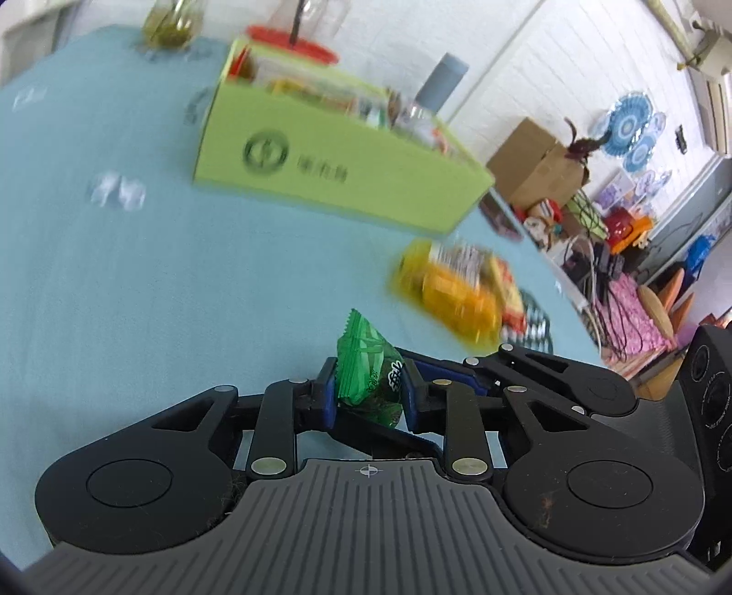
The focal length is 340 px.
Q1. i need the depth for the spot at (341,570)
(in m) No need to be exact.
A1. roughly 0.04 m

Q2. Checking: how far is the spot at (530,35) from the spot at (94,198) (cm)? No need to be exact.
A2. roughly 95 cm

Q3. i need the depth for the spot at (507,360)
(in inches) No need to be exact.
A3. roughly 7 in

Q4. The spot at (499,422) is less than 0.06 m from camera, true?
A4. no

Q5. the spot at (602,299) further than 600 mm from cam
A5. yes

